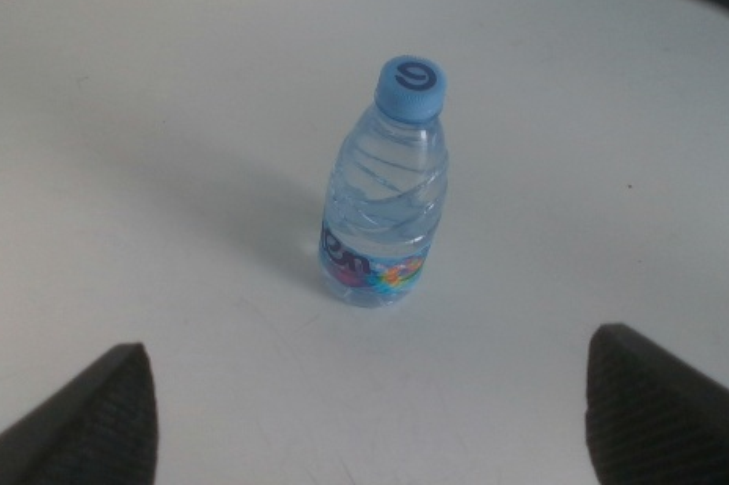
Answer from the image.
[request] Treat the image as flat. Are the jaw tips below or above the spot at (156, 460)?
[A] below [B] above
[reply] [B] above
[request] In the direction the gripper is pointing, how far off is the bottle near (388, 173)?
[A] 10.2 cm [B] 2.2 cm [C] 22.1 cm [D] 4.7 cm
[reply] [C] 22.1 cm
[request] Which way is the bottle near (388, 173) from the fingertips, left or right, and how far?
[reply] 1.3 cm right
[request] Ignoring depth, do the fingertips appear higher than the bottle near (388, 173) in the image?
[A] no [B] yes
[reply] [A] no
